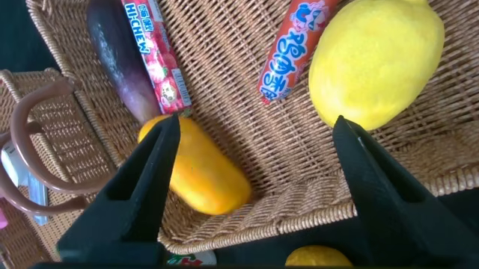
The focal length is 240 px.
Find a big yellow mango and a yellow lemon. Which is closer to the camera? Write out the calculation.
Big yellow mango: pixel (210, 184), depth ≈ 22.6 cm
Yellow lemon: pixel (376, 58), depth ≈ 11.9 cm
Depths: 11.9 < 22.6
Closer to the camera: yellow lemon
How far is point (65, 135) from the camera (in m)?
0.32
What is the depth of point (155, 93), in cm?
25.3
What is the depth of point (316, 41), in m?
0.17
